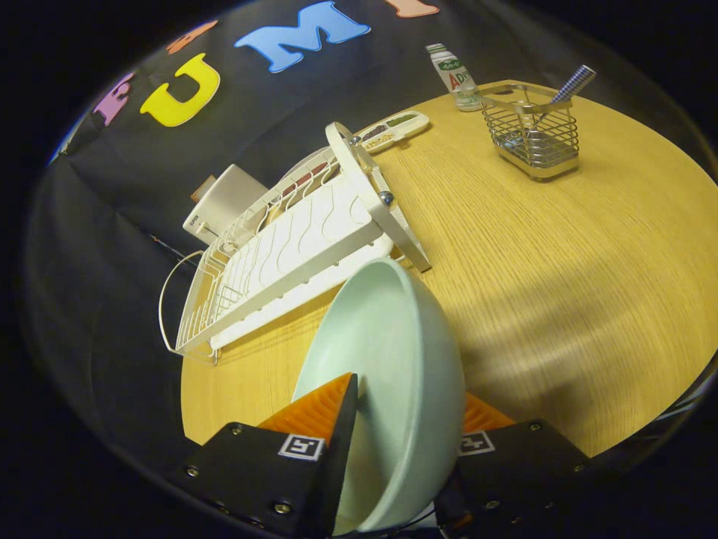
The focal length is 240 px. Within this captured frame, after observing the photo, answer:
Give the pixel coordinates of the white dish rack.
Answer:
(289, 247)

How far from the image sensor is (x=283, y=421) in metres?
0.08

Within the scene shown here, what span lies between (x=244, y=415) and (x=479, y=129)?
0.60 metres

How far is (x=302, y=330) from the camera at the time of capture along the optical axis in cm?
25.9

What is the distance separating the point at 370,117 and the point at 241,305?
2.454 feet

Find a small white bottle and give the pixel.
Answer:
[455, 75]

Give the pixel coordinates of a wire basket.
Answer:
(532, 138)

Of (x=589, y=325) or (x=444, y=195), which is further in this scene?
(x=444, y=195)

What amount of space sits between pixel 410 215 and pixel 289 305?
0.18 m

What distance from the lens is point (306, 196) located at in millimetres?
460

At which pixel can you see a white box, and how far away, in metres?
[224, 202], 0.436 metres

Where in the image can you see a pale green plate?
(387, 359)

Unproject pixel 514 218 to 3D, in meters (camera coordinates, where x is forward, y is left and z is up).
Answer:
(0.185, -0.138, 0.055)

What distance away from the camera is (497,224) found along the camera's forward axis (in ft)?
0.63

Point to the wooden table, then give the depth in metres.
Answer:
[574,247], 0.135 metres

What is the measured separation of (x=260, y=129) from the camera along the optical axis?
0.61 m

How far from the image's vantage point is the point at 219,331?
285 mm

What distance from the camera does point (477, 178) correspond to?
0.799 feet

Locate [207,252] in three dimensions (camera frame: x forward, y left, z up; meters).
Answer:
(0.455, 0.327, 0.044)

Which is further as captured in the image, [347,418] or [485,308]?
[485,308]

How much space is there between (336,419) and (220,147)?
887 mm

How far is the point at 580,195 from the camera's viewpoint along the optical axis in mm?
150

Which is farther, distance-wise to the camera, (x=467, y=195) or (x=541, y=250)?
(x=467, y=195)
